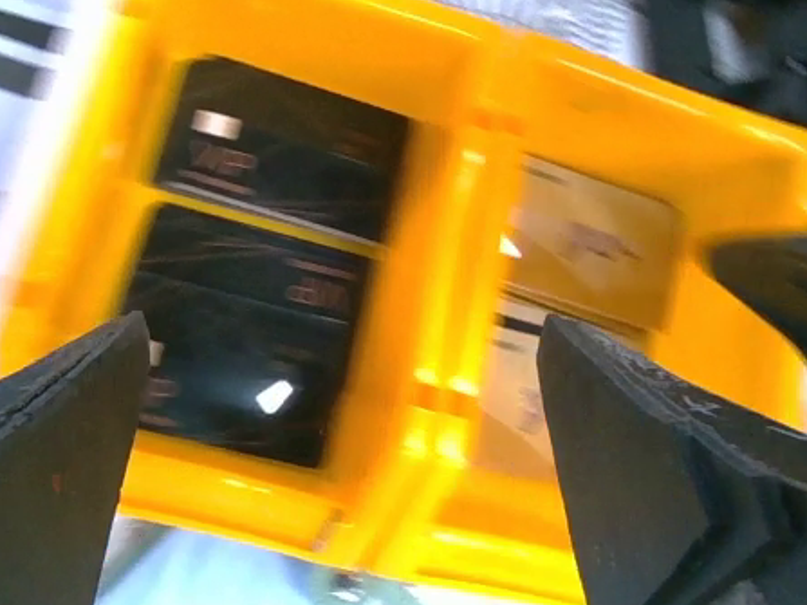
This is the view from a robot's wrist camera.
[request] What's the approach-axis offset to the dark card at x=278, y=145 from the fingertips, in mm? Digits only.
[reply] 138
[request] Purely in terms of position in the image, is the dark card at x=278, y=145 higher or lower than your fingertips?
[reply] higher
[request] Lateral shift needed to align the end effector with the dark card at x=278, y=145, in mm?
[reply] 29 left
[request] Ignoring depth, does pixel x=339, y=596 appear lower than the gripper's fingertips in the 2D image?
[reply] yes
